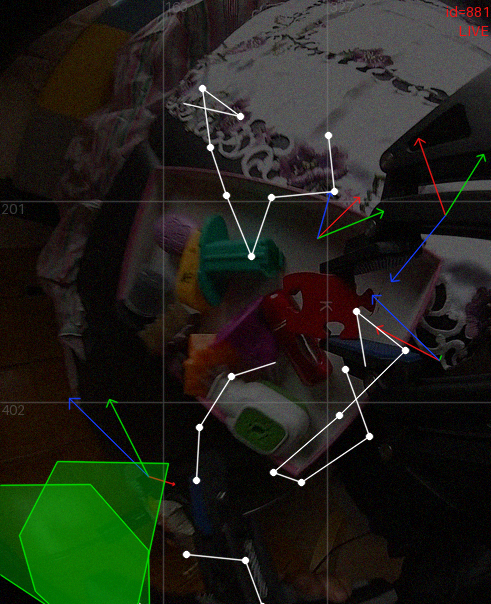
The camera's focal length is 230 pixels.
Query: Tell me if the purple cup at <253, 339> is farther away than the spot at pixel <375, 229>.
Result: Yep
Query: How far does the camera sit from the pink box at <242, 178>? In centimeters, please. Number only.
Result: 16.1
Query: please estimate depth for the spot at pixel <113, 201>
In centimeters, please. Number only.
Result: 35.6
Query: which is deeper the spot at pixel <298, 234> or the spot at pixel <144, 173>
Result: spot at pixel <144, 173>
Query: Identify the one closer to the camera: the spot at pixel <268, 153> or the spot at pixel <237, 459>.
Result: spot at pixel <268, 153>
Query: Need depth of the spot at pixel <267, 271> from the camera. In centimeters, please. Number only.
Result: 16.6
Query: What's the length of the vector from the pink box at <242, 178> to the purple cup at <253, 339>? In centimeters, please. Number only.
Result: 12.3
